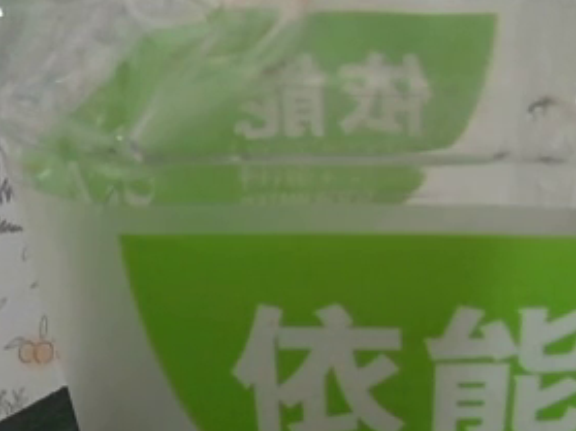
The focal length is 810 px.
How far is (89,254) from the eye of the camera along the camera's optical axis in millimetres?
59

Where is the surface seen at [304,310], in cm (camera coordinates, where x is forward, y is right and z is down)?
(5.6, 0.1, 0.7)

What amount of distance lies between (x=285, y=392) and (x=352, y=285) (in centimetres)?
1.0

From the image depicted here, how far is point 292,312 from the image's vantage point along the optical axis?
5.6cm

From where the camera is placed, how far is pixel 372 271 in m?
0.05

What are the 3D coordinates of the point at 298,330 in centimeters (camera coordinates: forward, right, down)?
(5.6, 0.1, 0.8)

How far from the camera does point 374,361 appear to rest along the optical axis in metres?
0.06

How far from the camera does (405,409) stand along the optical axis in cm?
5.8

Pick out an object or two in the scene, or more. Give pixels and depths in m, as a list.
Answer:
- green-label bottle (378, 403): 0.058 m

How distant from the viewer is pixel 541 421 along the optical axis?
2.32 inches

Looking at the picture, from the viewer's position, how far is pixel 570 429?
60 mm

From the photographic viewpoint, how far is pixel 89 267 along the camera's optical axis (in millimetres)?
59
